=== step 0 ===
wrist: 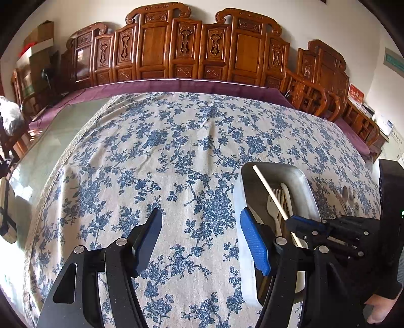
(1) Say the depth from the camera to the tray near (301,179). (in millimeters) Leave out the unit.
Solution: 229
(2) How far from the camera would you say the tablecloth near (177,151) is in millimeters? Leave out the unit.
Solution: 311
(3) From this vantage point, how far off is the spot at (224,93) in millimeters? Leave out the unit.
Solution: 815
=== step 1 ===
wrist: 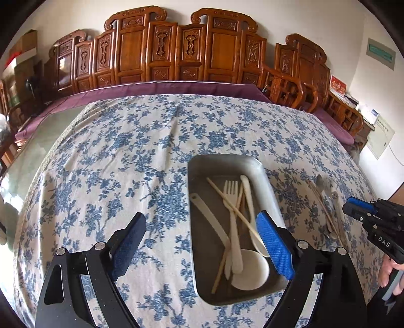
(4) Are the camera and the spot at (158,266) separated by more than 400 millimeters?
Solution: No
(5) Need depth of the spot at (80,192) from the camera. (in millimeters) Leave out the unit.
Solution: 228
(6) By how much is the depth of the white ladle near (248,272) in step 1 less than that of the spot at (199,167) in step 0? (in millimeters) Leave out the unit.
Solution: 127
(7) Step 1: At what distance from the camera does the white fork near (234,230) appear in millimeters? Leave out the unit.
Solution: 199
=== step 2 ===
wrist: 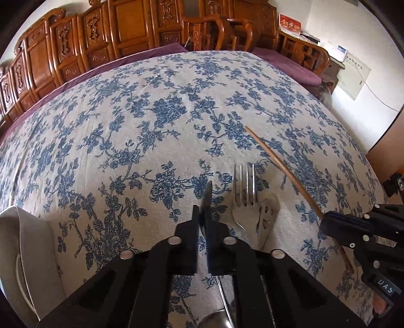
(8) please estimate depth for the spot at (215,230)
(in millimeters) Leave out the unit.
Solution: 89
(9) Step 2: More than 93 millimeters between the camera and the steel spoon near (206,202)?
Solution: Yes
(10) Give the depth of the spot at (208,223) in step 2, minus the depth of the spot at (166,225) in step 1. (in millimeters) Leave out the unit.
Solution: -121
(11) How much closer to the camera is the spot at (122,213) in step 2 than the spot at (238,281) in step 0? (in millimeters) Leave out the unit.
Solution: 35
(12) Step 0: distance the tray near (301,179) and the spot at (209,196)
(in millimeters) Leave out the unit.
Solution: 162
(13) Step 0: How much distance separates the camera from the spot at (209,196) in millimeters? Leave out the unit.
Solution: 250
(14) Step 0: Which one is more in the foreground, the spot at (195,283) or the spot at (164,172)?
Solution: spot at (195,283)
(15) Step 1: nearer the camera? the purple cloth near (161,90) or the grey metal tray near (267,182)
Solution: grey metal tray
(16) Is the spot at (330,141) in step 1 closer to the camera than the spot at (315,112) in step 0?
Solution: Yes
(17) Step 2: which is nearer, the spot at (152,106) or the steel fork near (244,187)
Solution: steel fork near (244,187)
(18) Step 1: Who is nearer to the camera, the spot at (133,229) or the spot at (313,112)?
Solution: spot at (133,229)
